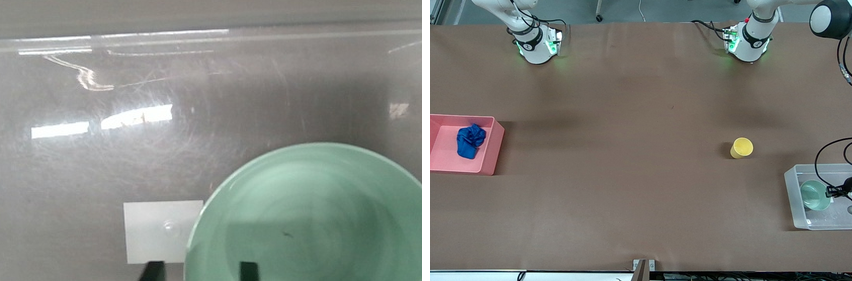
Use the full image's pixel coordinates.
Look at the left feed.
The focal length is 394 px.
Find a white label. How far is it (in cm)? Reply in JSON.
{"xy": [156, 231], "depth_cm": 22.1}
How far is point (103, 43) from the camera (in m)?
0.21
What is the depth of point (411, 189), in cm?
17.7
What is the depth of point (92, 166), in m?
0.22
